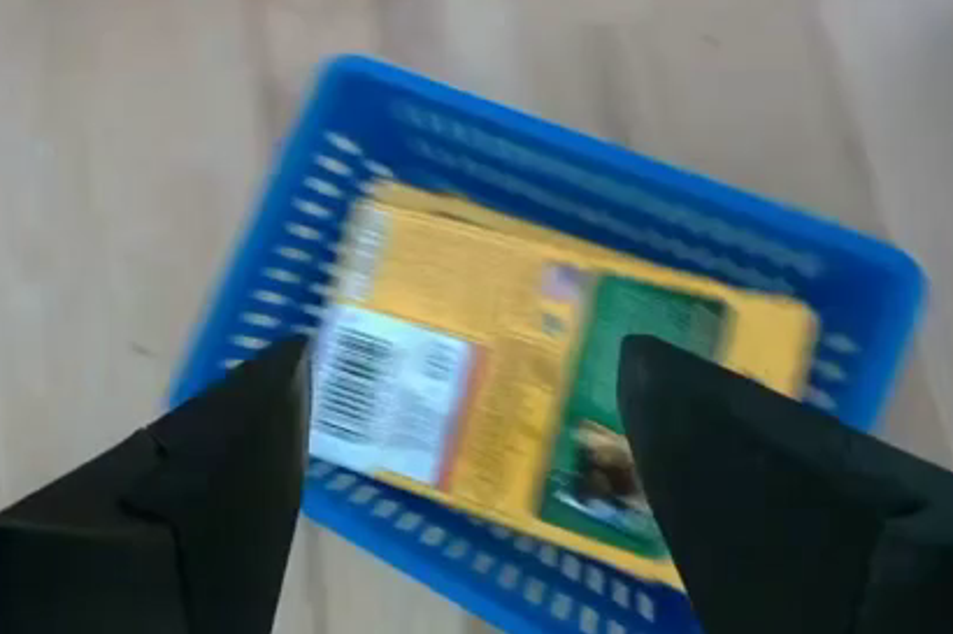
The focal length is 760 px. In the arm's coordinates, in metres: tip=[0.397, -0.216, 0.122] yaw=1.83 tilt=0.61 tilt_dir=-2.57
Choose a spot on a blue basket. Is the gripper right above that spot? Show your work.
Blue basket: at (626, 186)
Spot straight below the gripper: (510, 379)
Error right in the image ≈ 0.031 m
Error up in the image ≈ 0.046 m
Image right, in the arm's axes = (cos(yaw), sin(yaw)) = (cos(1.83), sin(1.83)) = (-0.256, 0.967)
Image up, in the arm's axes = (-sin(yaw), cos(yaw)) = (-0.967, -0.256)
Move = error right × image right + error up × image up = 0.031 × (-0.256, 0.967) + 0.046 × (-0.967, -0.256) = (-0.052, 0.018) m
Target = tip + move = (0.397, -0.216) + (-0.052, 0.018) = (0.345, -0.198) m
Distance to move = √((-0.052)² + 0.018²) = 0.055 m
Lined up (within 0.02 m)? 0.055 ≥ 0.02, so no
